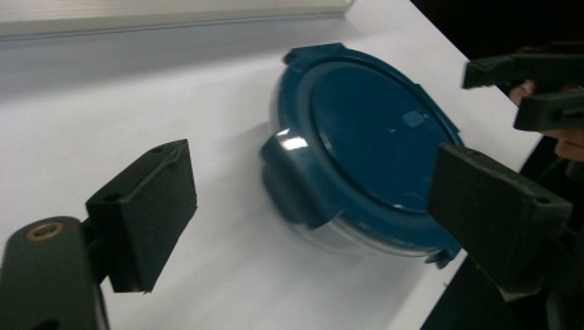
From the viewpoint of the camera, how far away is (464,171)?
0.290ft

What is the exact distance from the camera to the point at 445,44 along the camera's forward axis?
0.50 metres

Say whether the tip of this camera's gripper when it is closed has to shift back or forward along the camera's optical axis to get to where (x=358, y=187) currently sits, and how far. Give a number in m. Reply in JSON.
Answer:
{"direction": "forward", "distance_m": 0.042}

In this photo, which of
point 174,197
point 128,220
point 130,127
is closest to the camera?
point 128,220

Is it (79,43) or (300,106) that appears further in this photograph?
(79,43)

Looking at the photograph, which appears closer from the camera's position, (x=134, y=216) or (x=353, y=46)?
(x=134, y=216)

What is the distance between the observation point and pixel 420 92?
22.3 centimetres

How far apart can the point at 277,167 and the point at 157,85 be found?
12.3cm

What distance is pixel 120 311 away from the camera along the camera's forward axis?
0.14 metres

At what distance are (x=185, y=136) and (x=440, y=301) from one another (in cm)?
21.9

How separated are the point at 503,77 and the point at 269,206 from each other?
0.23m

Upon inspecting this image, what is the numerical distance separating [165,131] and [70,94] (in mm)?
59

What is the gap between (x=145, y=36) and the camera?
0.23 m

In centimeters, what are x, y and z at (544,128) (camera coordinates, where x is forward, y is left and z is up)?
(18.9, -16.1, 2.4)

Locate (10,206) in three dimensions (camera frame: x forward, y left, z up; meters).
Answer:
(0.141, 0.134, -0.020)

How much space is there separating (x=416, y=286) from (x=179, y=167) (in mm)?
200

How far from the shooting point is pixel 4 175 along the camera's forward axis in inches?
5.77

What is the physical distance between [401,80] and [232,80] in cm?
13.4

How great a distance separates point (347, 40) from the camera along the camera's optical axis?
365mm

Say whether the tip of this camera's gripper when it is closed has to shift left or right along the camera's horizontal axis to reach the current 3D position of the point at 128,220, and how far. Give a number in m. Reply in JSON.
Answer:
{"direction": "left", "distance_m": 0.042}

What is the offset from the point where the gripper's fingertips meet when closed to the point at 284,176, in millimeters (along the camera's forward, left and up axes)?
(43, 9, -10)

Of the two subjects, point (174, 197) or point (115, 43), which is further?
point (115, 43)

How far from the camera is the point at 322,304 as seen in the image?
18.3 cm

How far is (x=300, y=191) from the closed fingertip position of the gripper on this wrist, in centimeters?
4.1

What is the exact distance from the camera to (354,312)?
0.619ft

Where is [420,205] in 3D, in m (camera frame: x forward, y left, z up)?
(0.161, -0.069, -0.022)

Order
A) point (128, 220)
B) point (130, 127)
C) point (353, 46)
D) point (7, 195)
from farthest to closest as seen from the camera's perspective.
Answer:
point (353, 46) → point (130, 127) → point (7, 195) → point (128, 220)
